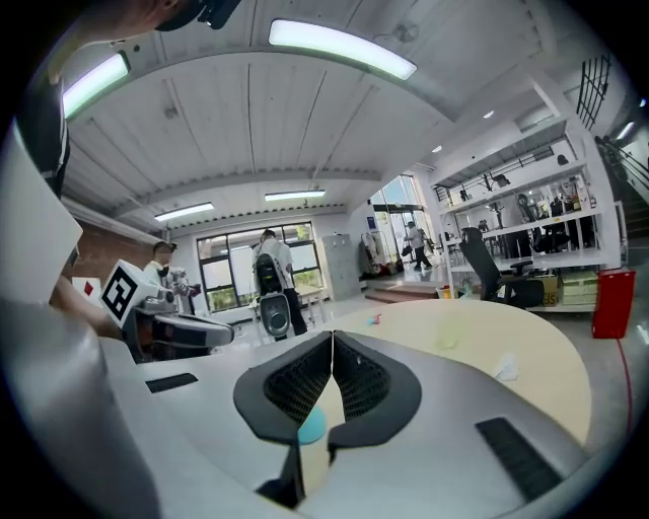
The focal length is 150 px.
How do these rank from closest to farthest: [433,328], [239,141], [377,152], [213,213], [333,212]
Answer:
[433,328] → [239,141] → [377,152] → [213,213] → [333,212]

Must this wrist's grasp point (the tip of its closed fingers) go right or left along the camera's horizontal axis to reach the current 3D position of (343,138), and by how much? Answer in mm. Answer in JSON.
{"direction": "right", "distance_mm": 196}

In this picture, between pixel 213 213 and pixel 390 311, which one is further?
pixel 213 213

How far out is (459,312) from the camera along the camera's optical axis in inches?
20.91

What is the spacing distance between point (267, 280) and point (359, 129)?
241.8 centimetres

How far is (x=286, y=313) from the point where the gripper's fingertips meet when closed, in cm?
166.6

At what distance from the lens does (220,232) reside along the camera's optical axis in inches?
150.06

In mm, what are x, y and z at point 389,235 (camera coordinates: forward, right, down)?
(5539, 2227, -863)

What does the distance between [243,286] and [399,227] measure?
5838 millimetres

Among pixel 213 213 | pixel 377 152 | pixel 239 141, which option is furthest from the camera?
pixel 213 213

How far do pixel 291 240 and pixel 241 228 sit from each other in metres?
1.51

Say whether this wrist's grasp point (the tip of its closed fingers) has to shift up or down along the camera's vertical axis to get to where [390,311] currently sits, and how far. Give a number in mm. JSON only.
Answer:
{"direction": "down", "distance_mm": 239}

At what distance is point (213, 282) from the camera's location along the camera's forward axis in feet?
12.28

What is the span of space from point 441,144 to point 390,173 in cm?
126.3

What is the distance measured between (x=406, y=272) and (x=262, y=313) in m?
4.37

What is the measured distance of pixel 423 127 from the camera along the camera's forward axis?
1.78 meters

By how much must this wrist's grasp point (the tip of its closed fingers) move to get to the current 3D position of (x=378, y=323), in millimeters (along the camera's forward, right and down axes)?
(569, 233, 256)

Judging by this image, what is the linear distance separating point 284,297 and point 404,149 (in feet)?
10.55

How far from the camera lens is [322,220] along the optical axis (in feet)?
15.49

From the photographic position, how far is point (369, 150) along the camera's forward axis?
7.763ft

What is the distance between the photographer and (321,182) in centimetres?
323.7

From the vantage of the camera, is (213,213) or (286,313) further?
(213,213)

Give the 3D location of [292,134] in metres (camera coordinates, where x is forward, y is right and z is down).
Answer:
(1.716, -0.520, -1.690)

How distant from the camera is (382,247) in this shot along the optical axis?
16.669ft

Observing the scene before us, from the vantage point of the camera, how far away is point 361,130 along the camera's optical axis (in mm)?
1851

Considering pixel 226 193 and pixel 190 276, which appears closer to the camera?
pixel 226 193

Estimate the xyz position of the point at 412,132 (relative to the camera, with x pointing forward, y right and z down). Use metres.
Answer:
(1.904, 1.328, -2.065)
